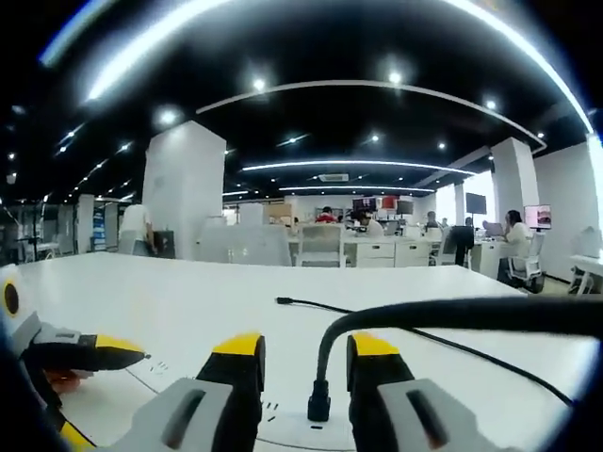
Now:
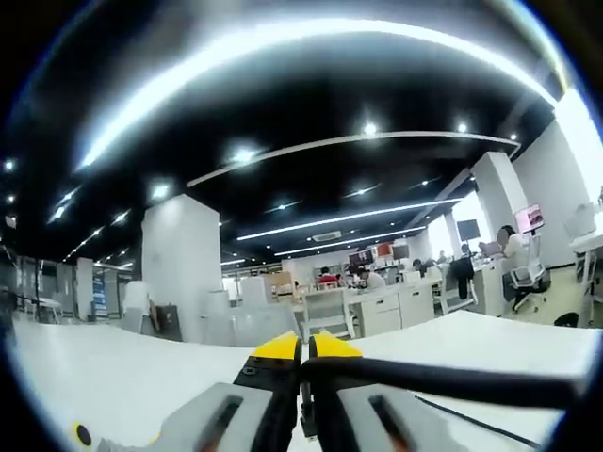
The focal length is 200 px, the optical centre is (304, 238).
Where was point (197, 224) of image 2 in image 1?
[202, 151]
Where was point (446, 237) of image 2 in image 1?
[452, 205]
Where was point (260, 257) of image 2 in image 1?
[264, 190]
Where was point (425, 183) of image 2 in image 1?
[442, 146]
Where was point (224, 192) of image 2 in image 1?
[233, 121]
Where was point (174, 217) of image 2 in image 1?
[180, 143]
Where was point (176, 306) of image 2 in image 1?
[173, 231]
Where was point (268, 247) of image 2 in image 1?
[272, 180]
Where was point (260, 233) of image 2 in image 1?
[267, 164]
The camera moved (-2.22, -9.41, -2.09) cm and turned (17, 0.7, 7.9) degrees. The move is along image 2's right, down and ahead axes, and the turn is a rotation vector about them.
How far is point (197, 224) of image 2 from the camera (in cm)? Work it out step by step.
Same point in image 1: (202, 151)
Lens distortion: too large to triangulate
Depth ≈ 279.9 cm
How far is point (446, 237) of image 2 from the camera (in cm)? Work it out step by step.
Same point in image 1: (452, 205)
Lens distortion: too large to triangulate
Depth ≈ 464.4 cm
